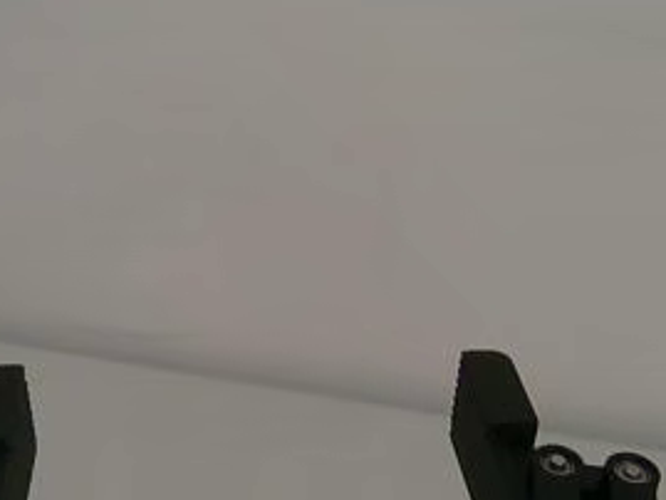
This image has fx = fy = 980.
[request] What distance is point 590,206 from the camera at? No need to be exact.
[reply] around 19 in
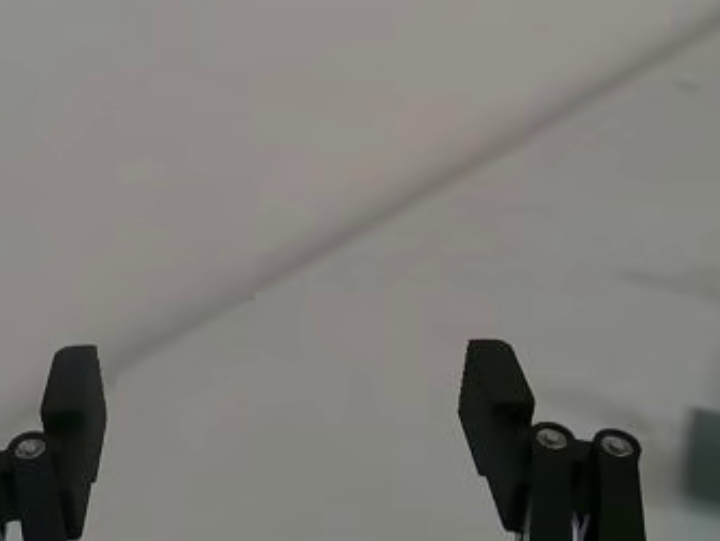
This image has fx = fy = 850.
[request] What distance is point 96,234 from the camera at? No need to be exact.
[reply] around 17 in
